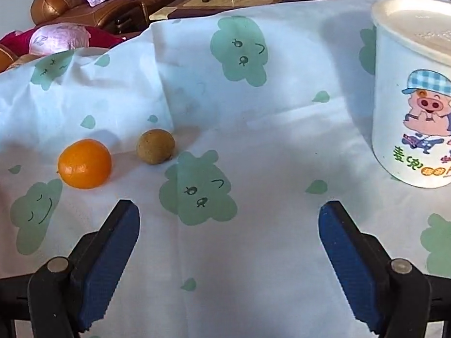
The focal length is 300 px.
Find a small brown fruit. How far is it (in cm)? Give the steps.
Position in the image: (155, 146)
Opposite edges: (136, 146), (176, 146)
Apparent size = 176 - 136 = 40 px
Actual size ≈ 2.8 cm
Distance from the camera = focal length · actual size / apparent size = 300 · 2.8 / 40 = 21.0 cm
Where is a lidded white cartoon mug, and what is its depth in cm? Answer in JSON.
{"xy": [442, 93], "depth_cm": 11.2}
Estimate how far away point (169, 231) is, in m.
0.164
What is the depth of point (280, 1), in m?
1.437
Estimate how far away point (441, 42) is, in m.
0.120
